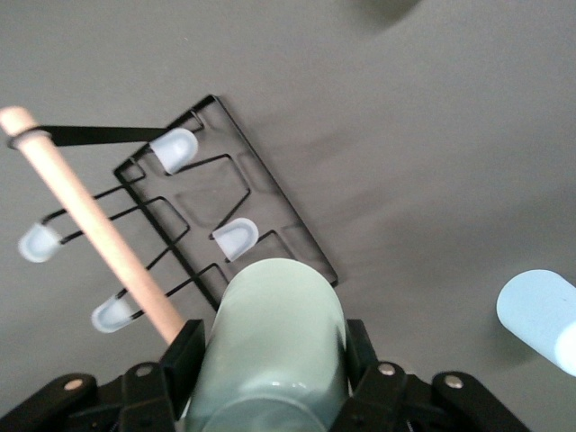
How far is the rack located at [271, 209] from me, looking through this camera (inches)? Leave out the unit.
14.2
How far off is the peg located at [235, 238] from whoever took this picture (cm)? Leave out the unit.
20.8
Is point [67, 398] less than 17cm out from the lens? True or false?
true
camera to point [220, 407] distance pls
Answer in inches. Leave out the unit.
4.6
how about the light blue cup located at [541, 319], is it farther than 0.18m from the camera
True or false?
true
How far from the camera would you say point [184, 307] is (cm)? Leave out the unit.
38.9
